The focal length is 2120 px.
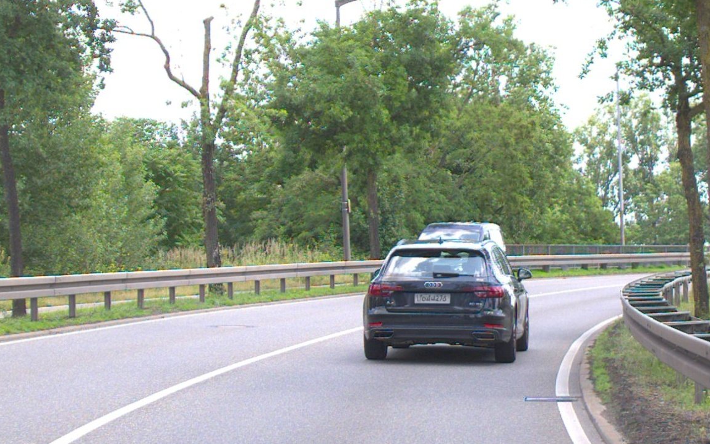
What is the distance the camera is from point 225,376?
2166 cm

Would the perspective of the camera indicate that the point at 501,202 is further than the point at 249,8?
Yes

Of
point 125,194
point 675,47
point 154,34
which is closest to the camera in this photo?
point 675,47

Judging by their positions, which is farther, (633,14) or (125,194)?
(125,194)

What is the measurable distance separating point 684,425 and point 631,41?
17.2m

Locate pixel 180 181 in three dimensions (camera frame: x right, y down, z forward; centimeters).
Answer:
(-526, -122, 6391)

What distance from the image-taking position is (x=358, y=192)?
6833 cm

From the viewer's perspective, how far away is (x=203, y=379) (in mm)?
20902

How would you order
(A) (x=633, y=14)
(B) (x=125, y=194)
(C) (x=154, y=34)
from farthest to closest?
(B) (x=125, y=194) > (C) (x=154, y=34) > (A) (x=633, y=14)

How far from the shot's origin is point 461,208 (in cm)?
7160

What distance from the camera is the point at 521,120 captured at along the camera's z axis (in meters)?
73.0

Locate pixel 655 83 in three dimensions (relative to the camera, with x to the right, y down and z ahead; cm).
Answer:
(450, -207, 3190)

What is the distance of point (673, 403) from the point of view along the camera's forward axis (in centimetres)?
1725

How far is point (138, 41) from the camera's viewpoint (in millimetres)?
35555

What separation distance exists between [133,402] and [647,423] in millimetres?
4783

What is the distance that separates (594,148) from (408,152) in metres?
20.2

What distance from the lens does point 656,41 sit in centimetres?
3161

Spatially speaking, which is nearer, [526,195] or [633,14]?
[633,14]

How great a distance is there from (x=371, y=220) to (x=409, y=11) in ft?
44.7

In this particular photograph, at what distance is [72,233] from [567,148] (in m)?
32.7

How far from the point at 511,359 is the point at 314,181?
45.9 m

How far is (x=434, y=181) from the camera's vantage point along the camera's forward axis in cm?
7073

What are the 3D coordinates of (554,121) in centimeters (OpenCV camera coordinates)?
(679, -341, 7238)
